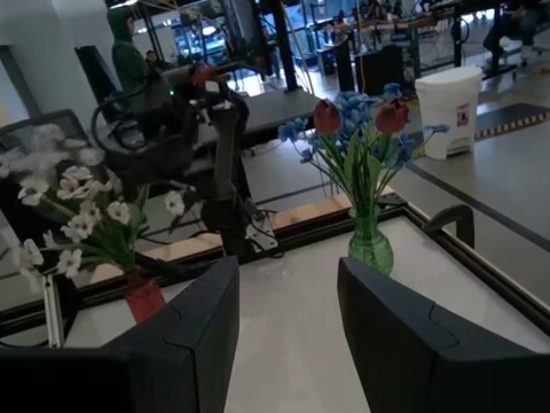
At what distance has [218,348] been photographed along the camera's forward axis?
72 mm

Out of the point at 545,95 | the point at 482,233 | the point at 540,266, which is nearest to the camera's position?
the point at 540,266

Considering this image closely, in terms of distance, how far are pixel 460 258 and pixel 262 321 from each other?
355 millimetres

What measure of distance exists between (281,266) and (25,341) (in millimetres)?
536

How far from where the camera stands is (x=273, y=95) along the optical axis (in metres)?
1.64

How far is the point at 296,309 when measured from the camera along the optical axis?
0.63m

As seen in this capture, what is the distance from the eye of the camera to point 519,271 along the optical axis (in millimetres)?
1811

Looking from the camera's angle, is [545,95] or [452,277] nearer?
[452,277]

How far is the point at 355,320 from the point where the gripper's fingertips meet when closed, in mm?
26

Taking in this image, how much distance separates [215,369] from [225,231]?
0.69 metres

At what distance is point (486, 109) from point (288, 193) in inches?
94.60

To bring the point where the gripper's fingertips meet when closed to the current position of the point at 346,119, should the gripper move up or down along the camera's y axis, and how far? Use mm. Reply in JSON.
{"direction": "up", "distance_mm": 137}

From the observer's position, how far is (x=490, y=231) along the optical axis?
6.997 feet

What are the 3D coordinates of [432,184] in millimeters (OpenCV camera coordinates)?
(1158, -165, 2767)

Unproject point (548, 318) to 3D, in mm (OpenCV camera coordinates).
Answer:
(362, 148, 501)

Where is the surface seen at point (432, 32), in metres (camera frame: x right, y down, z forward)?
(2.170, -2.399, 5.153)

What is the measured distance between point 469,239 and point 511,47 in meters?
5.31

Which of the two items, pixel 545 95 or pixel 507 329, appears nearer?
pixel 507 329

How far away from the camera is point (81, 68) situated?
5101 mm

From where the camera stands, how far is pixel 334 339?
555 millimetres

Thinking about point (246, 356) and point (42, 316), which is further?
point (42, 316)

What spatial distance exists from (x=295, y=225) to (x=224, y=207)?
0.20 m

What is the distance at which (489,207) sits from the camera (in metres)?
2.34

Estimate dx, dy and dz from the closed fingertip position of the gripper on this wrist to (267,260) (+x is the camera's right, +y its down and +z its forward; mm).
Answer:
(-21, 95, 662)

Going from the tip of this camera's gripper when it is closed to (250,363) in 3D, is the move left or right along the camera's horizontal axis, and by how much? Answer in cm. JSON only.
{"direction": "left", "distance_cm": 4.2}

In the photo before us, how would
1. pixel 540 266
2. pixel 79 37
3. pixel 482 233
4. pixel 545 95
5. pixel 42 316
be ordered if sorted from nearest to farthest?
pixel 42 316
pixel 540 266
pixel 482 233
pixel 545 95
pixel 79 37

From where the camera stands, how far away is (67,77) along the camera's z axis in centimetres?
509.7
